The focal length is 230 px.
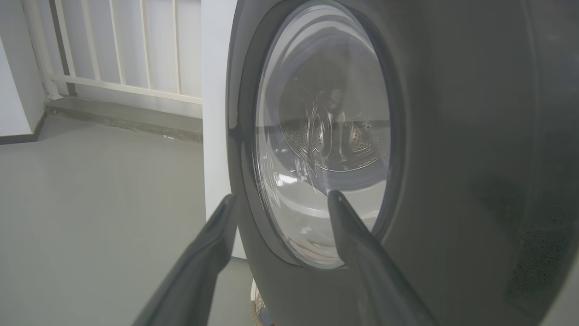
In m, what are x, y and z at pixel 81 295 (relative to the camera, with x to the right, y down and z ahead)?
(-0.485, 0.310, 0.512)

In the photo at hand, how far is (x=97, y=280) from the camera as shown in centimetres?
55.0

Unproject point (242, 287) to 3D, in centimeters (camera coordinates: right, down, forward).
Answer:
(-12.1, 32.0, 59.1)

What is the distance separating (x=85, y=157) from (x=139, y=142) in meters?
0.250

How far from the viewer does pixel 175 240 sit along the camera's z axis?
692 millimetres

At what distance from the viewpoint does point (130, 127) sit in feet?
4.242

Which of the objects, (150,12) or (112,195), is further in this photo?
(150,12)

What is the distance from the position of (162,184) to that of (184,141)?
1.416ft

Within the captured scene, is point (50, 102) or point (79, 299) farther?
point (50, 102)

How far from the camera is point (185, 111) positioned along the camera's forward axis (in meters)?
1.352

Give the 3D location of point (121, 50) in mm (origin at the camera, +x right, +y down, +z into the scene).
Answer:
(-876, -585, 1140)

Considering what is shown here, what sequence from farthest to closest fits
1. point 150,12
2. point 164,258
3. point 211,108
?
point 150,12 → point 164,258 → point 211,108

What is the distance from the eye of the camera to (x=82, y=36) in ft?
3.639

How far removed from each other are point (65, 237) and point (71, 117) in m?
1.056

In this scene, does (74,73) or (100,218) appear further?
(74,73)

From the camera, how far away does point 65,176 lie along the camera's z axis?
0.874 meters

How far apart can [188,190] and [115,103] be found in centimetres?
93.4

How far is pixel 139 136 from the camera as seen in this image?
125.9 cm

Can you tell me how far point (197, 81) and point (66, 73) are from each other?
2.491ft

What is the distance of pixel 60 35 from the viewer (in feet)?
3.591

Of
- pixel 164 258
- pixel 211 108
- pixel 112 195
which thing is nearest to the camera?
pixel 211 108

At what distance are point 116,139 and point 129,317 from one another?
1018 mm

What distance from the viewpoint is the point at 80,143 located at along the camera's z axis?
1.102m
